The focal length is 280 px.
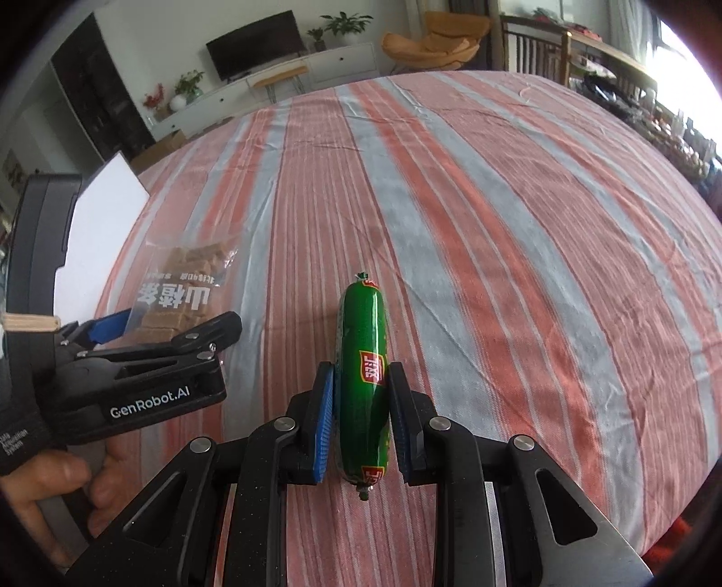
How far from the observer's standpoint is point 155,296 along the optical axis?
0.15m

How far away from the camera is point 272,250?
0.19 m

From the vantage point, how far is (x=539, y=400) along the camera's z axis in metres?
0.10

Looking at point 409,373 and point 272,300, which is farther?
point 272,300

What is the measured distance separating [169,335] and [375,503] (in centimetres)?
14.7

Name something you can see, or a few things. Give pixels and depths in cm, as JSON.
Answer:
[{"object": "green sausage", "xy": [363, 375], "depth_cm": 10.2}]

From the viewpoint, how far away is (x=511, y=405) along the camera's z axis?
0.11 metres

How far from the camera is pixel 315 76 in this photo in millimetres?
1924

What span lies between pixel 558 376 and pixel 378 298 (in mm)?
99

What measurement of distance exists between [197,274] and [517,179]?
0.26 metres

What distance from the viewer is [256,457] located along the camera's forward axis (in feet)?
0.20

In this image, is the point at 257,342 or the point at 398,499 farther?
the point at 257,342

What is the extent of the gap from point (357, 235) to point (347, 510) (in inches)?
6.24

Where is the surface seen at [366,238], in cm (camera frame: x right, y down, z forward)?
(0.6, -3.9, 17.8)

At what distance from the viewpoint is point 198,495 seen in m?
0.05

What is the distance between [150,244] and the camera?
248mm

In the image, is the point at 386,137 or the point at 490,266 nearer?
the point at 490,266

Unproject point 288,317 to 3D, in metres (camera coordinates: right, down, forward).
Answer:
(-0.040, 0.011, 0.157)
